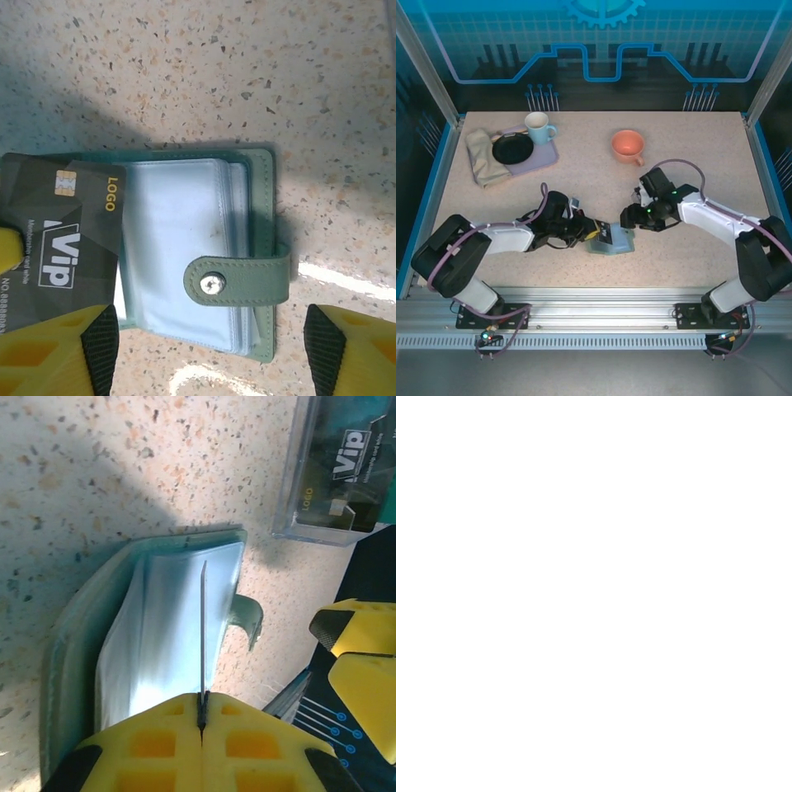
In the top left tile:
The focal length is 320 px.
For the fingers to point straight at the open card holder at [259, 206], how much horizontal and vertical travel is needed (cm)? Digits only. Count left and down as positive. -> [-2.1, -0.9]
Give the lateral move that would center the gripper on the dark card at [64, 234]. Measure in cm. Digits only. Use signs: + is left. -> 6.5
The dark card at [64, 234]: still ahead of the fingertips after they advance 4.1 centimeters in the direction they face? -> Yes.
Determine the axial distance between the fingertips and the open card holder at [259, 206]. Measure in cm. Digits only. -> 5.5
